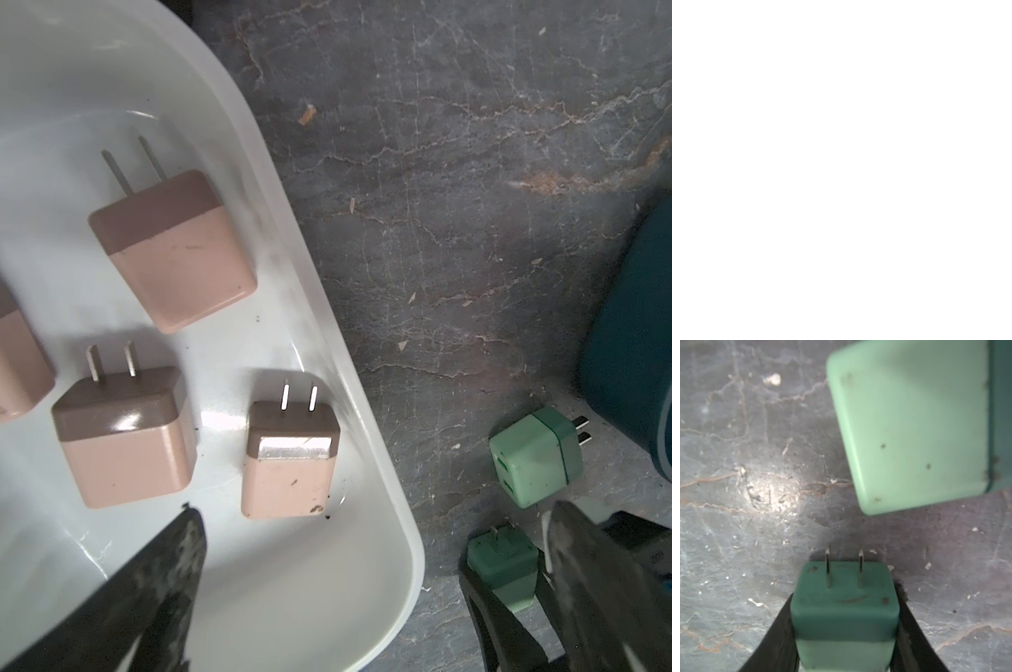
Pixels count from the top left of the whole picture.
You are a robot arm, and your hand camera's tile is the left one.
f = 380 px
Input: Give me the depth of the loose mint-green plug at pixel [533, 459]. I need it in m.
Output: The camera is 0.214 m from the loose mint-green plug at pixel [533, 459].
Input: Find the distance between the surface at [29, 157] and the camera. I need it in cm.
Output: Somewhere near 14.5 cm.
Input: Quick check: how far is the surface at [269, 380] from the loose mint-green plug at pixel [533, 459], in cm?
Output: Around 15.9 cm.
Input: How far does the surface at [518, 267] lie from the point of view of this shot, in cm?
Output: I'd say 20.0 cm.
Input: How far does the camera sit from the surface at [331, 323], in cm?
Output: Depth: 11.8 cm.
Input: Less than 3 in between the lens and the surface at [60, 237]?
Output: No
